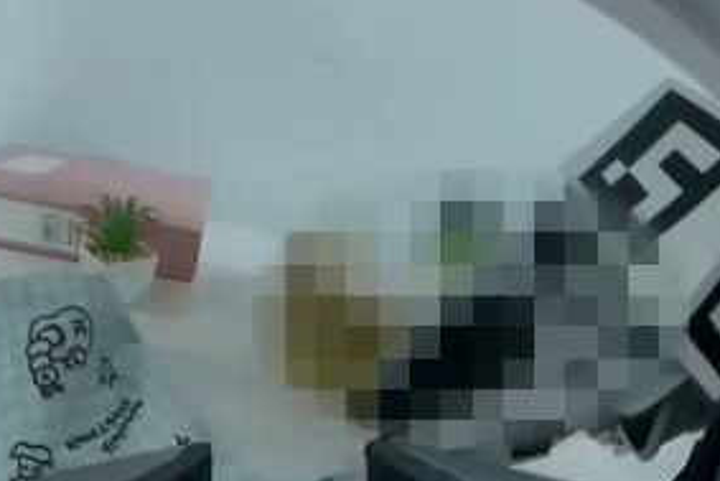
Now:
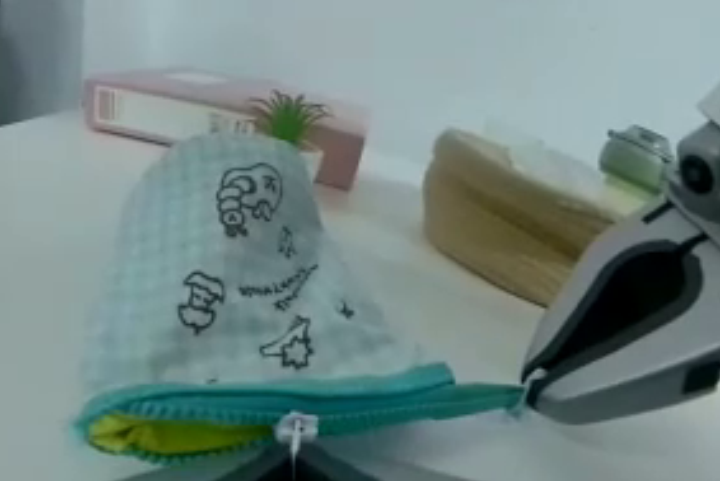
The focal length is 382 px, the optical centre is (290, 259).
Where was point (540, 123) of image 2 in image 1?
[376, 184]
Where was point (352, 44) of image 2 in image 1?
[193, 117]
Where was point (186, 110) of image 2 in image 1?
[17, 209]
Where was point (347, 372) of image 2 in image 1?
out of view
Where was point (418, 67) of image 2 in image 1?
[258, 138]
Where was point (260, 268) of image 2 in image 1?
[83, 413]
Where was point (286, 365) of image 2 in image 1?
out of view
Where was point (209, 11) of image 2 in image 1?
[49, 81]
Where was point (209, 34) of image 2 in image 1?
[49, 105]
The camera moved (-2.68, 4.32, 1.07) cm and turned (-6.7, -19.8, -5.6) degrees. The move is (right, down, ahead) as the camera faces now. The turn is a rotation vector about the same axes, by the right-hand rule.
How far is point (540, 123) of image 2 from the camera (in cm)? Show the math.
Same point in image 1: (376, 184)
Lens distortion: too large to triangulate
Depth by eye ≈ 54.3 cm
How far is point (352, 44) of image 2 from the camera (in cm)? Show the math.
Same point in image 1: (193, 117)
Lens distortion: too large to triangulate
Depth by eye ≈ 59.0 cm
